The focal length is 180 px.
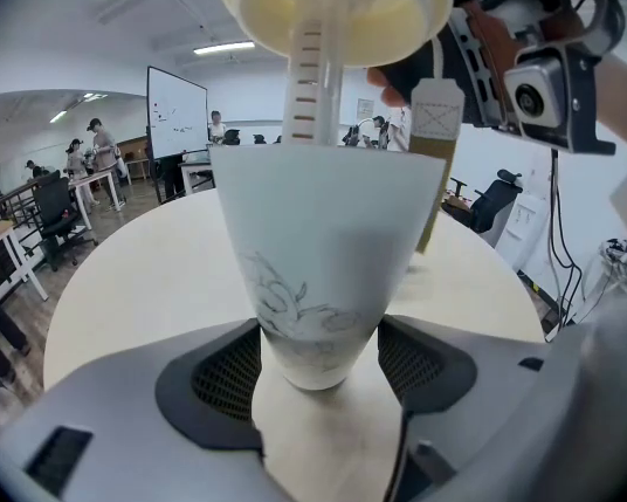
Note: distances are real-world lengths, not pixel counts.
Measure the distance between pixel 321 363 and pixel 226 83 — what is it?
5.221 m

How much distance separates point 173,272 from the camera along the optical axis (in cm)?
24.4

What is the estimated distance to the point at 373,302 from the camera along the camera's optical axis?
0.198 feet

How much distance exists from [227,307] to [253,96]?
4.902 m

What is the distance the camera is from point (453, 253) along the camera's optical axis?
12.14 inches

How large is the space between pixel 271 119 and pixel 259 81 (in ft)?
3.338

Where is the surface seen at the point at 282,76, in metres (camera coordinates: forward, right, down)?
(2.992, -0.777, -4.097)

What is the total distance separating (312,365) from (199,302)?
0.188 meters

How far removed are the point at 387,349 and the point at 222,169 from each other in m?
0.101

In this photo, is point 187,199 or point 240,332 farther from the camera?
point 187,199

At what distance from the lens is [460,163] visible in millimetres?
2888

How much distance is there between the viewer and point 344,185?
1.37 inches

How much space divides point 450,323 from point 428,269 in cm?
11.0

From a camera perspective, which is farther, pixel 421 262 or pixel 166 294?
pixel 421 262

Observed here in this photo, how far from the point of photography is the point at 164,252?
282 mm

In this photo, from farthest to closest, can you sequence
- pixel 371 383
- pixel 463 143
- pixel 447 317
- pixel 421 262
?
pixel 463 143, pixel 421 262, pixel 447 317, pixel 371 383

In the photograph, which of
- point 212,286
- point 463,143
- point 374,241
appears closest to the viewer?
point 374,241

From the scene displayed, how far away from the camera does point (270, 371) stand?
0.144 meters

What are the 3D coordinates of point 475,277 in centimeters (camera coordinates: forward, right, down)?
(24.4, 28.5, 5.4)

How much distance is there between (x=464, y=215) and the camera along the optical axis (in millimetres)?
1942

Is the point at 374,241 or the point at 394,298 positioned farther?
the point at 394,298

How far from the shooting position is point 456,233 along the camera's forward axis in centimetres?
38.3

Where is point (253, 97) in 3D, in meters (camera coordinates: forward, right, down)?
(3.160, -1.467, -3.585)
